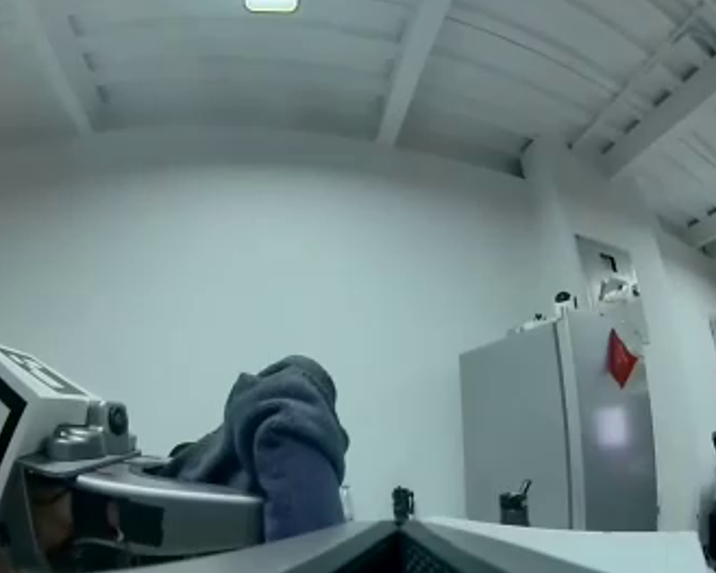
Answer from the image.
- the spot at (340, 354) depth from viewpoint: 132 cm
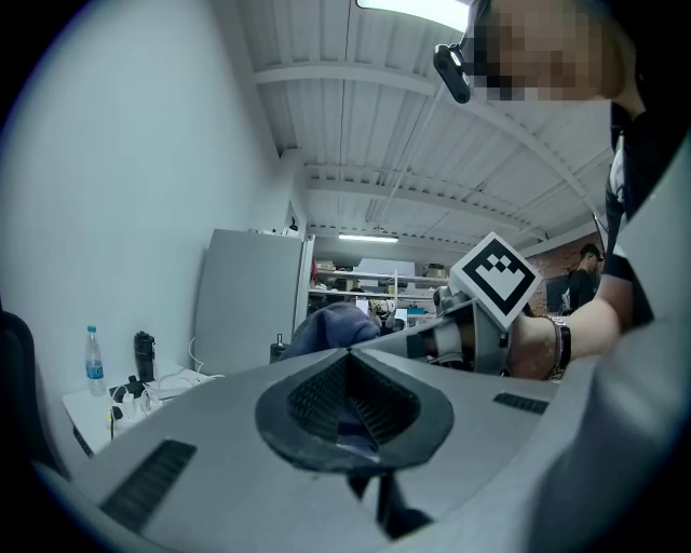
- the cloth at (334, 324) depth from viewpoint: 16 cm
